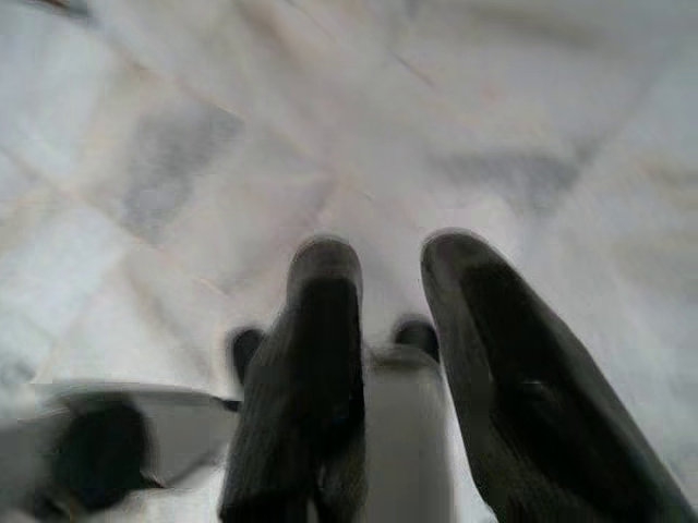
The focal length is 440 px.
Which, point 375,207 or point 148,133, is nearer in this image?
point 375,207

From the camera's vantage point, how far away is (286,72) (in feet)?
2.305

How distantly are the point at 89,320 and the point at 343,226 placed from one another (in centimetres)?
45.1

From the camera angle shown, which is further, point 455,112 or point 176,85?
point 176,85

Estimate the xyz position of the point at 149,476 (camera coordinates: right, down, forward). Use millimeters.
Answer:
(-152, 168, 340)

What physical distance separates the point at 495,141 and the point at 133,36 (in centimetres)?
67.7

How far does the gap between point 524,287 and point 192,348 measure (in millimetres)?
683

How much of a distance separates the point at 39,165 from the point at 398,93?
65.2 centimetres

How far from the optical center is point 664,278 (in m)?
0.581

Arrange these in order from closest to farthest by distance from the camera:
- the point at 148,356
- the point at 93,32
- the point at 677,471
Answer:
the point at 677,471 < the point at 148,356 < the point at 93,32

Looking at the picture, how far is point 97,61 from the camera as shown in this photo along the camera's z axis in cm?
82.2

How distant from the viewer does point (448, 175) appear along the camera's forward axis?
63.4 centimetres

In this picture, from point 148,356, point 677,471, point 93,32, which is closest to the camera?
point 677,471

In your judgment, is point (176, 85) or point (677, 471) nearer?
point (677, 471)

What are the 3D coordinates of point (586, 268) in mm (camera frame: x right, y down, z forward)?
(322, 13, 598)

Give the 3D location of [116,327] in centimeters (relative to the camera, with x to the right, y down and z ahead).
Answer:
(-37.7, 11.2, 71.8)

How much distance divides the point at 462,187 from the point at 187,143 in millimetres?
443

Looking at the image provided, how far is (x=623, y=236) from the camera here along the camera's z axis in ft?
1.941

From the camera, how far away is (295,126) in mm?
681

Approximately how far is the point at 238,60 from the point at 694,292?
75.0 centimetres

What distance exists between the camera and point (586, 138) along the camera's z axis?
1.995 feet

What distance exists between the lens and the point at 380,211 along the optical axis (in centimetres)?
64.7

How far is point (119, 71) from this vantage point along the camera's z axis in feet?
2.636
